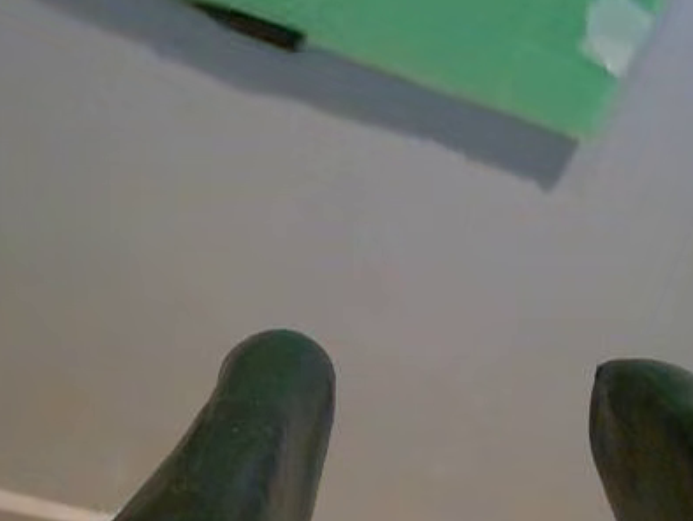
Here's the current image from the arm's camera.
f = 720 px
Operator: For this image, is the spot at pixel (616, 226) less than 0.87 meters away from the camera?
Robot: Yes.
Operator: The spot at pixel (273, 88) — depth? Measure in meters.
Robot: 0.526 meters.
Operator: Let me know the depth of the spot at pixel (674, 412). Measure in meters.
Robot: 0.075 meters.
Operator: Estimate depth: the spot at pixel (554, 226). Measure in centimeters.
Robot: 57.1 centimeters.
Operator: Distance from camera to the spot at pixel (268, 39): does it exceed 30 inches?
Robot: No.
